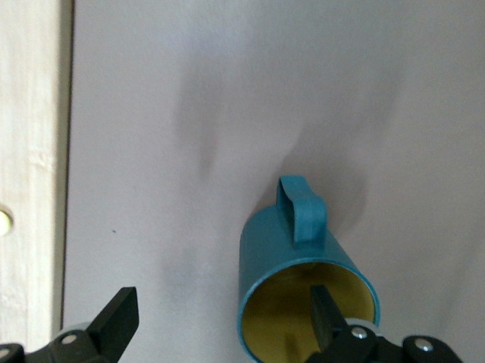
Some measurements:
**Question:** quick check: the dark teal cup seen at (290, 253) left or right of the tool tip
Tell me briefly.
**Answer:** Relative to my fingers, the dark teal cup seen at (290, 253) is on my right.

